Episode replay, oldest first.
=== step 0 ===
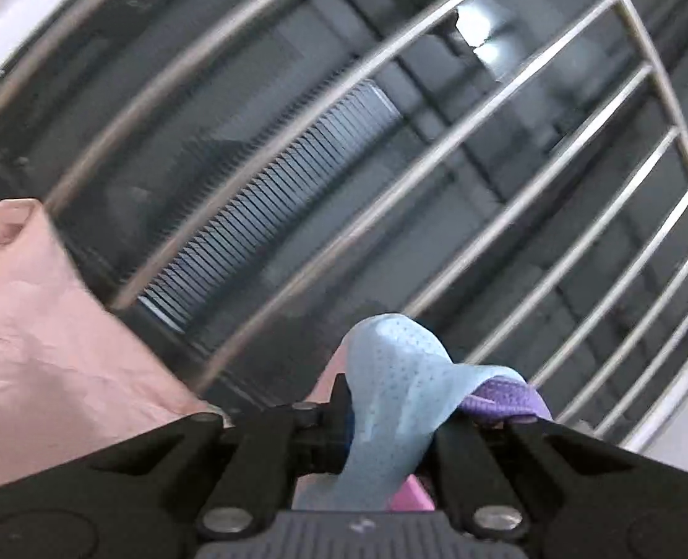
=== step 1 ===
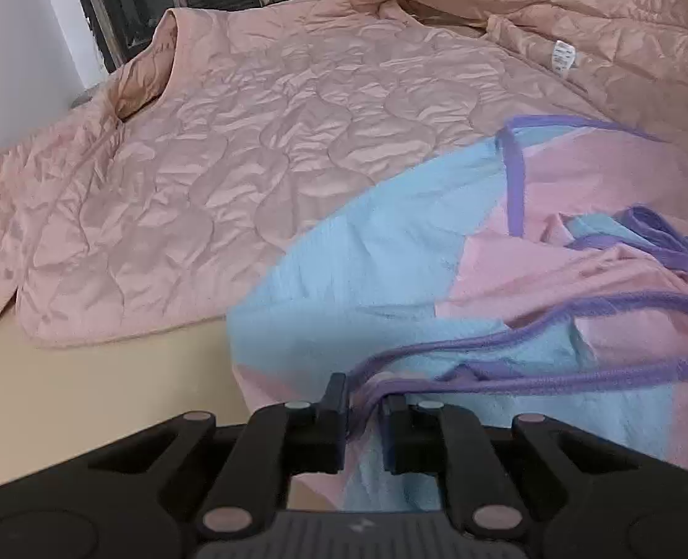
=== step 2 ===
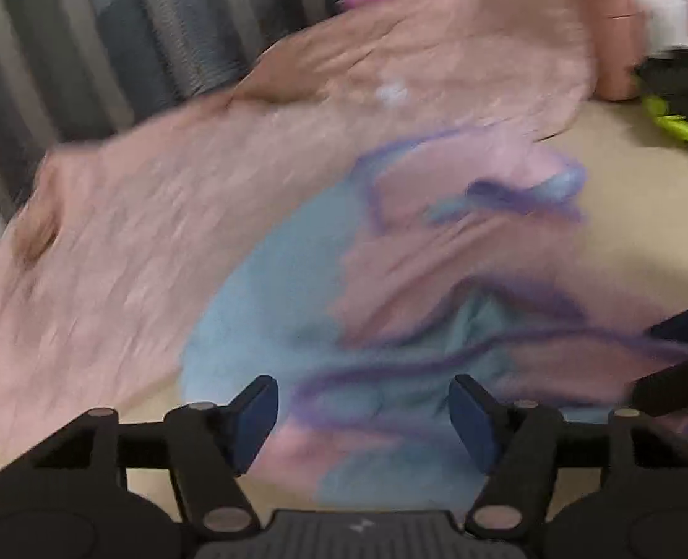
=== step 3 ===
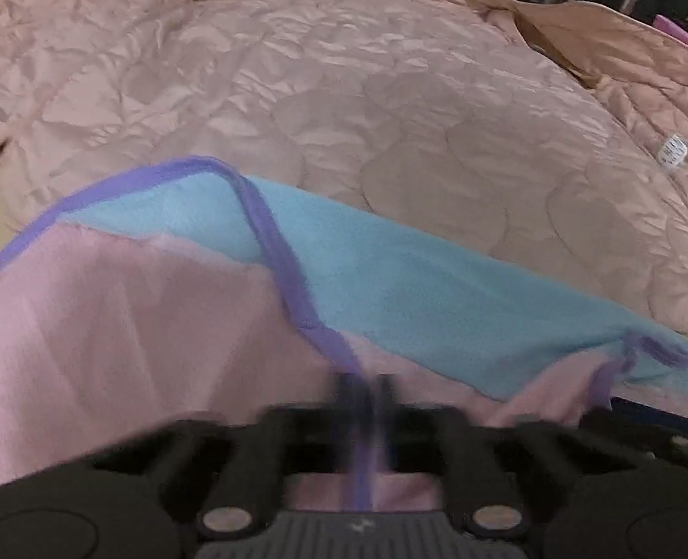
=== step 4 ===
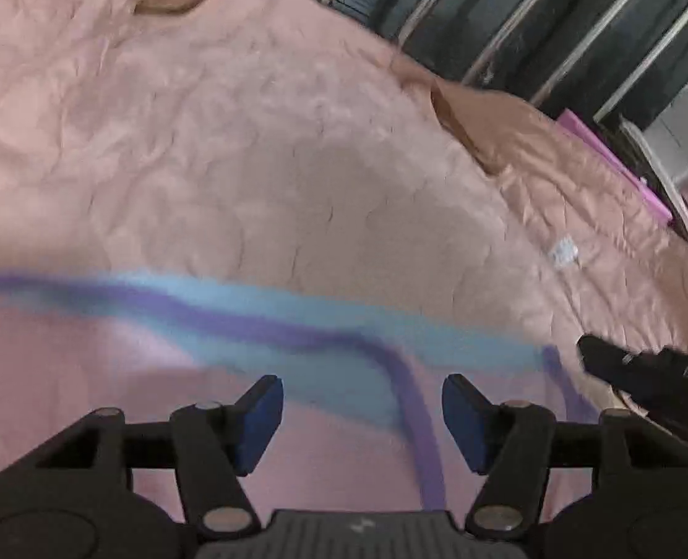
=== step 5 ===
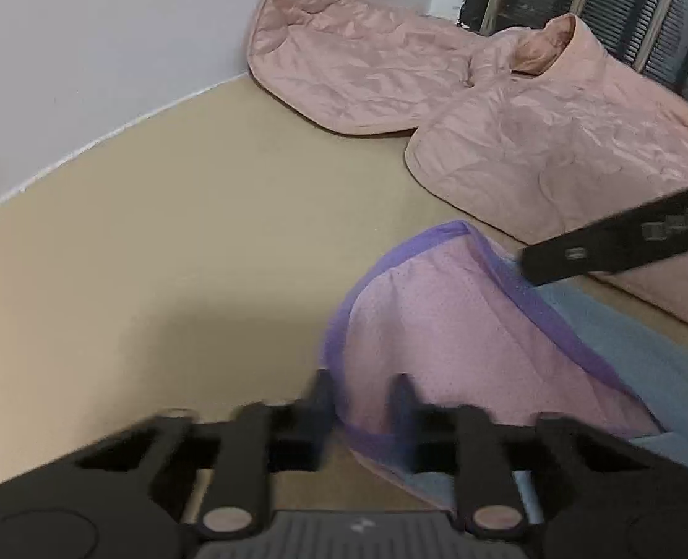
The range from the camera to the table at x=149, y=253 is 216 mm.
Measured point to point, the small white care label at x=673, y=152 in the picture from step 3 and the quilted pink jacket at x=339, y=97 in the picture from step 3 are 325 mm apart.
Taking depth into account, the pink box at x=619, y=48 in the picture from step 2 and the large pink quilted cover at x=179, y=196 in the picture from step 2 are 516 mm apart.
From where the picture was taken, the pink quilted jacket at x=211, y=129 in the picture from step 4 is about 301 mm away.
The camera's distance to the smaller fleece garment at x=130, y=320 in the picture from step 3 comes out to 175 mm.
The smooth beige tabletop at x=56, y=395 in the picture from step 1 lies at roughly 249 mm from the camera.
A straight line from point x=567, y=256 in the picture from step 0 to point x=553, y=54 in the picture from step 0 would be 296 mm long.
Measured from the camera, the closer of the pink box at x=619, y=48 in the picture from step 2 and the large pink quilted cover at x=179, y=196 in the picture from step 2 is the pink box.
